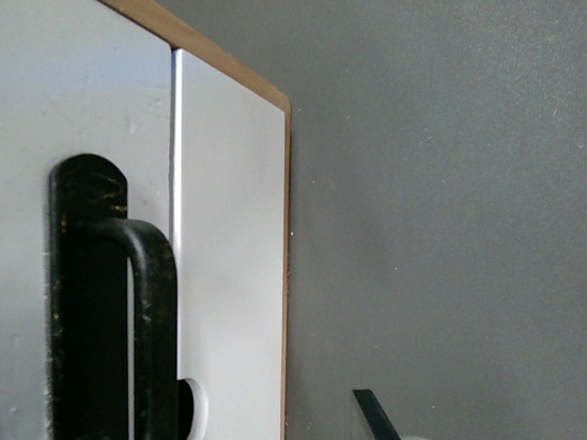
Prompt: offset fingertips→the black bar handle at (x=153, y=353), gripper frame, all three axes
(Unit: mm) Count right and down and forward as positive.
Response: (-20, -39, -39)

